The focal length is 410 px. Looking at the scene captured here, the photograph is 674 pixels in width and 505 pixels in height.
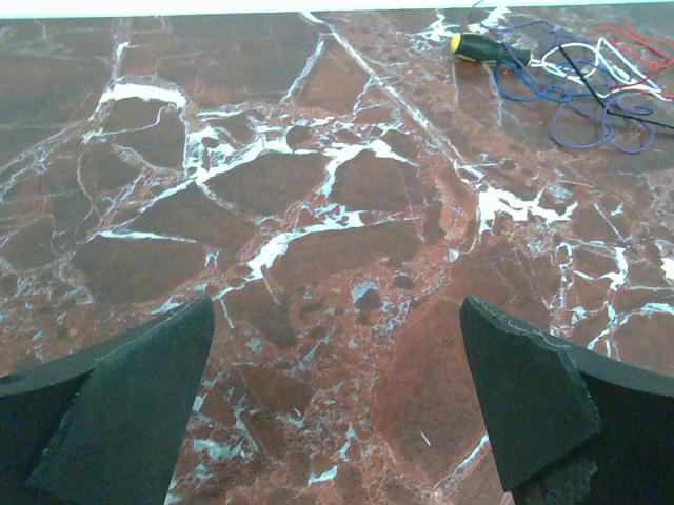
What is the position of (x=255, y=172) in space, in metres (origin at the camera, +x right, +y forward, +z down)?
(-0.059, 0.292, -0.058)

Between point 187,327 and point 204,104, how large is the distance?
25.3cm

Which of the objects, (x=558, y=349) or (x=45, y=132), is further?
(x=45, y=132)

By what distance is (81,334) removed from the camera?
0.21 meters

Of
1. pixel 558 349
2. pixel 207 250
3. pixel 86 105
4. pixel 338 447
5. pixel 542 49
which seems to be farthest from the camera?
pixel 542 49

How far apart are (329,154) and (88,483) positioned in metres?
0.27

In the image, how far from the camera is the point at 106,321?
0.713ft

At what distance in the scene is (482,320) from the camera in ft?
0.42

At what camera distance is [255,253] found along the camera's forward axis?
25.4 centimetres

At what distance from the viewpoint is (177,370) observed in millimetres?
118

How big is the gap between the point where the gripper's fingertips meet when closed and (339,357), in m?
0.08

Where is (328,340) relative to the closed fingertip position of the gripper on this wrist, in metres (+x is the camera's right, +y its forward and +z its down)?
(0.001, 0.079, 0.030)

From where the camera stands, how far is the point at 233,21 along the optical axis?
40.0 centimetres

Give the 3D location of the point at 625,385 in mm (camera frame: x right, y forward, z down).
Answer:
(50, 71, 23)

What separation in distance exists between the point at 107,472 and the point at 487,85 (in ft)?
1.39

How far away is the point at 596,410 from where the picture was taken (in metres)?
0.07

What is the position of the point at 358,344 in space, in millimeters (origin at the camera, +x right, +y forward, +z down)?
(11, 230, 51)

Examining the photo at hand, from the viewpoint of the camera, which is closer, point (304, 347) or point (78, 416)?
point (78, 416)

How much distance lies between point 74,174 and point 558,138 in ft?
1.27

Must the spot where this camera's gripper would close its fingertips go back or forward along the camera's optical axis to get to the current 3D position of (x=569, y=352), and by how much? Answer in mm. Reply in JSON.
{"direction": "back", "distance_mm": 57}

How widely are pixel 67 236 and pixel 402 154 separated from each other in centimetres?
23.7

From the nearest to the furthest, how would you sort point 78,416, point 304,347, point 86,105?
point 78,416
point 304,347
point 86,105

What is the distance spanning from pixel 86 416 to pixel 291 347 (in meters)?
0.15

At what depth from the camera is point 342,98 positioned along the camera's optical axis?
355 mm

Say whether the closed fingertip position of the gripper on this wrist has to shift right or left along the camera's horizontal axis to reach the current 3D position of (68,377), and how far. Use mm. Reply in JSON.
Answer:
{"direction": "left", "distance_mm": 45}

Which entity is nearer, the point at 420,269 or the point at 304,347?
the point at 304,347

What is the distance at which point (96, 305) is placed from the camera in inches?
8.72
